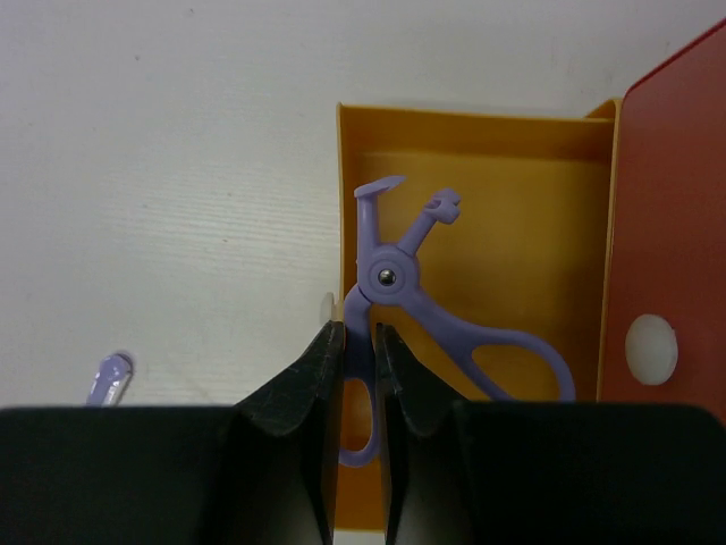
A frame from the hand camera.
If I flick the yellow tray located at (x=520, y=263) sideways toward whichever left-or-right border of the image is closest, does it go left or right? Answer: right
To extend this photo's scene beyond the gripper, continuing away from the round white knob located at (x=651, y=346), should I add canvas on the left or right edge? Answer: left
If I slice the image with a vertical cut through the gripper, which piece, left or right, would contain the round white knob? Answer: right
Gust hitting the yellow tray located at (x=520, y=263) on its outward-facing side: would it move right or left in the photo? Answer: left
